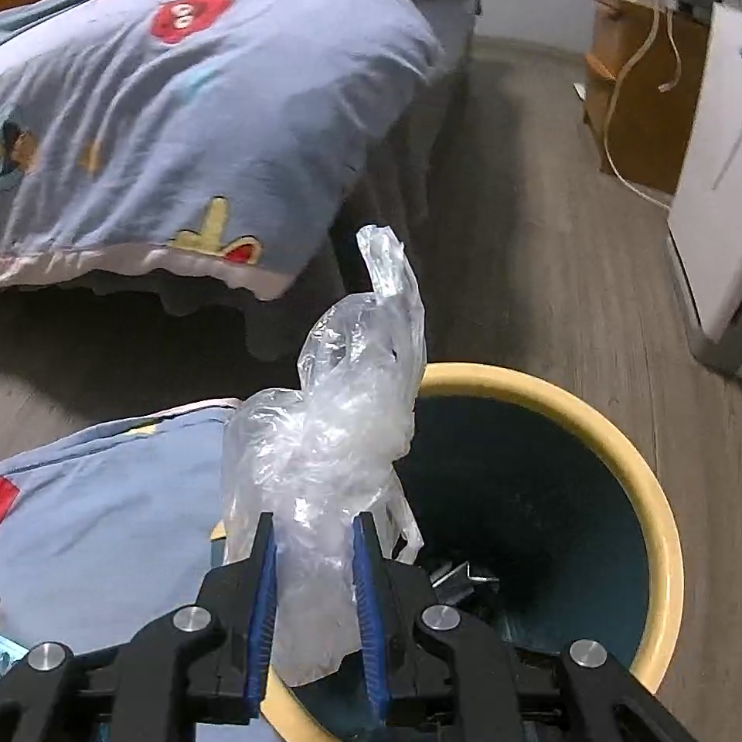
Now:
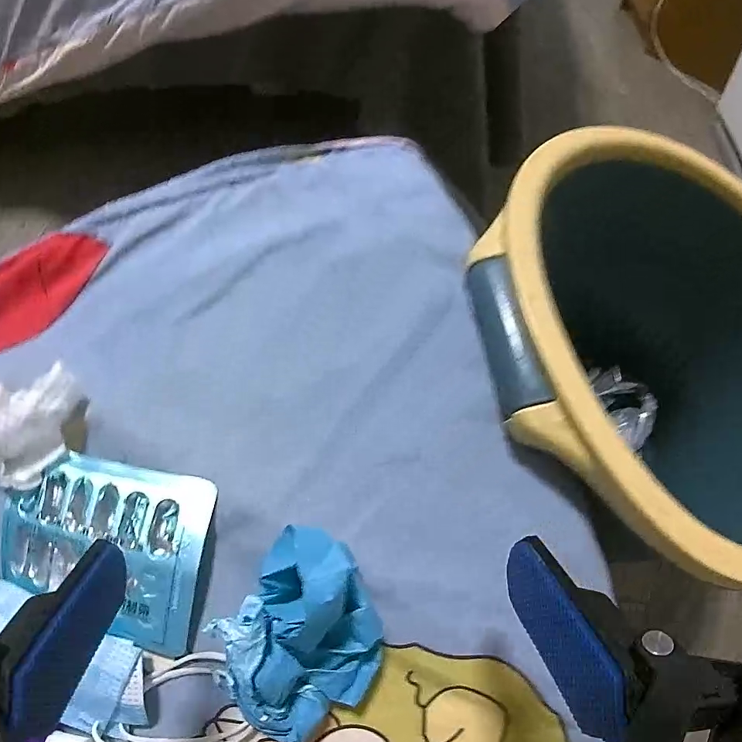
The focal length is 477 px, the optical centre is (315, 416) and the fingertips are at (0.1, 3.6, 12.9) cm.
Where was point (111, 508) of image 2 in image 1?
[5, 667]
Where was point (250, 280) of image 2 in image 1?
[93, 533]
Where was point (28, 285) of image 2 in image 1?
out of view
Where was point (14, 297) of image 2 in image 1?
out of view
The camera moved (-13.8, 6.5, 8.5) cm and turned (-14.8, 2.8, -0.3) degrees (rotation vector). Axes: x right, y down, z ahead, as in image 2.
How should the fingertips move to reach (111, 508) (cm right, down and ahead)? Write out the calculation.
Same point in image 1: (5, 667)
Lens distortion: too large to triangulate
Estimated depth ≈ 17.3 cm
Right of the camera ≈ -8.0 cm
Down from the camera ≈ 3.7 cm
From the fingertips = (right, down, depth) - fingertips = (-8.0, 3.7, 17.3) - (0.1, 3.6, 12.9) = (-8.1, 0.1, 4.4) cm
Between the fingers? no
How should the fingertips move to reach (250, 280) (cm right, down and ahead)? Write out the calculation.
Same point in image 1: (93, 533)
Lens distortion: too large to triangulate
Estimated depth ≈ 20.9 cm
Right of the camera ≈ -3.0 cm
Down from the camera ≈ -6.1 cm
From the fingertips = (right, down, depth) - fingertips = (-3.0, -6.1, 20.9) - (0.1, 3.6, 12.9) = (-3.1, -9.7, 8.0) cm
Between the fingers? no
